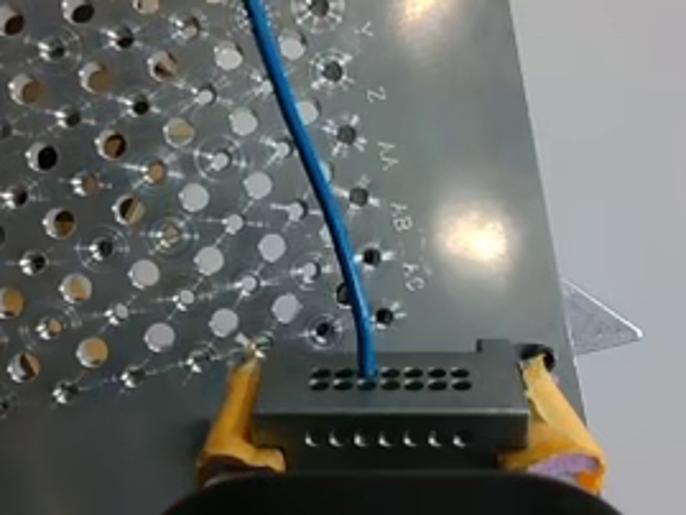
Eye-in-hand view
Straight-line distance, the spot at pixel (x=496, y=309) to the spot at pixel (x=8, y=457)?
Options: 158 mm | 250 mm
158 mm
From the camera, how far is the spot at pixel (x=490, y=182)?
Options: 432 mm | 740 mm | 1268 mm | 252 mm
252 mm
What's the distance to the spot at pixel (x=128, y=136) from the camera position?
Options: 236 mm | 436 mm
236 mm
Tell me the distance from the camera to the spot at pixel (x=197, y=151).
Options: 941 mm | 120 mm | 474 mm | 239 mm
239 mm
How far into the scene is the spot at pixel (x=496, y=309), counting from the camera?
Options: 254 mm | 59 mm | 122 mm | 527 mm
254 mm
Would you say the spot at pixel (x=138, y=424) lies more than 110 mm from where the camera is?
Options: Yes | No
Yes
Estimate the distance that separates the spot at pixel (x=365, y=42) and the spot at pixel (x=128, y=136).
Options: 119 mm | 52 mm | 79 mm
79 mm
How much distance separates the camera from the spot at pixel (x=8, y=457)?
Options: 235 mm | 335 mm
235 mm
